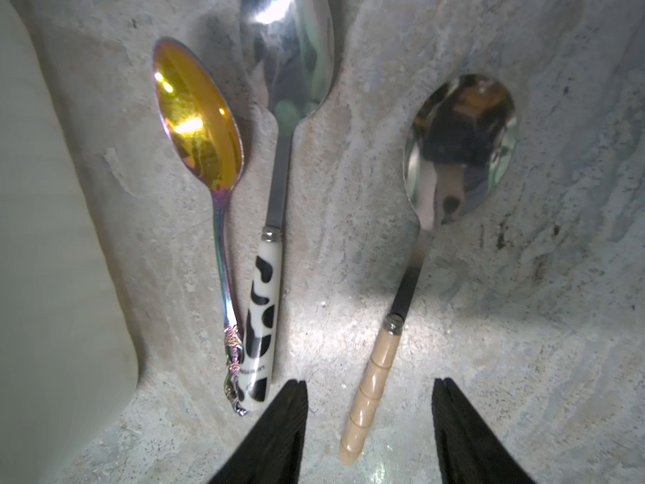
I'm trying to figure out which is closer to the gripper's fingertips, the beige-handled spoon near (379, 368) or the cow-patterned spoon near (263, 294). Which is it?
beige-handled spoon
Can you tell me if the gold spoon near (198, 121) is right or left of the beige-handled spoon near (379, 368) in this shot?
left
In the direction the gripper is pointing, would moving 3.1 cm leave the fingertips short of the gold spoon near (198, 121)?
Yes.
